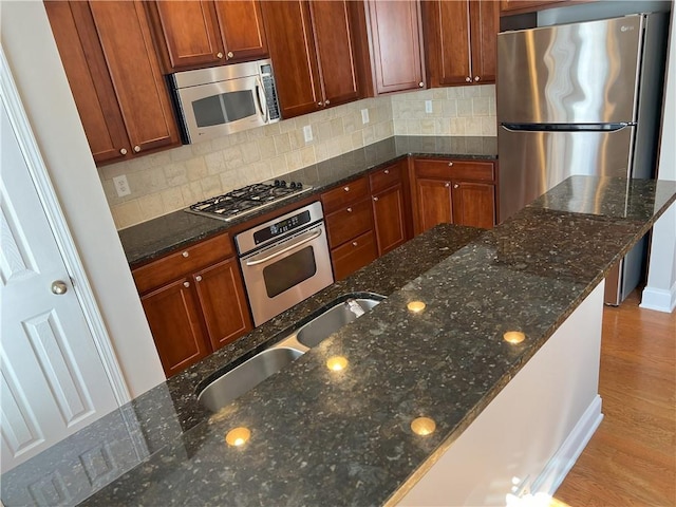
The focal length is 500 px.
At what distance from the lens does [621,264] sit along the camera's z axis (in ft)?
9.67

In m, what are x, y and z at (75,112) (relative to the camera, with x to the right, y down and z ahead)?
(-1.03, -0.55, 1.95)

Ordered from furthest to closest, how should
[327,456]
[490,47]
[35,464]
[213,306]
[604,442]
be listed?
[490,47] → [213,306] → [604,442] → [35,464] → [327,456]

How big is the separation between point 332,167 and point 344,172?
0.82 ft

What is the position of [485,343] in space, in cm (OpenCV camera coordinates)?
(32, 20, 108)

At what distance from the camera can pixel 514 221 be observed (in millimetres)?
1695

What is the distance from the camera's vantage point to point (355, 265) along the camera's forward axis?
3.58m

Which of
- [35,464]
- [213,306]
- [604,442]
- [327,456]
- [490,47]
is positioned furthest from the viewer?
[490,47]

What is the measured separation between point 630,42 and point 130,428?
2820 millimetres

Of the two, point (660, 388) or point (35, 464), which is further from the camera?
point (660, 388)

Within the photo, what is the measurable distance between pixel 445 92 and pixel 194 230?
2387 mm

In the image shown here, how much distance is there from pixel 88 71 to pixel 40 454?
182 cm

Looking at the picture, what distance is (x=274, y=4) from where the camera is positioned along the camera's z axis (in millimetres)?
2984

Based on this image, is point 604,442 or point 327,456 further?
point 604,442

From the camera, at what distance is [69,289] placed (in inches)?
79.2

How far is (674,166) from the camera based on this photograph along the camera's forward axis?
2709 millimetres

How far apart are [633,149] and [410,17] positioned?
172 centimetres

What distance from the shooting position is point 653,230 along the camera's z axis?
2.90 meters

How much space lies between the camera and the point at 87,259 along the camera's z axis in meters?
2.06

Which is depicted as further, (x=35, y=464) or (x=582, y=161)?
(x=582, y=161)

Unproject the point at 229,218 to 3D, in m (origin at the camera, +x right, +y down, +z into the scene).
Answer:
(-0.59, -0.19, 2.72)

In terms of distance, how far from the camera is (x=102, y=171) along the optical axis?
2725 millimetres

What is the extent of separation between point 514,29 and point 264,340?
279cm
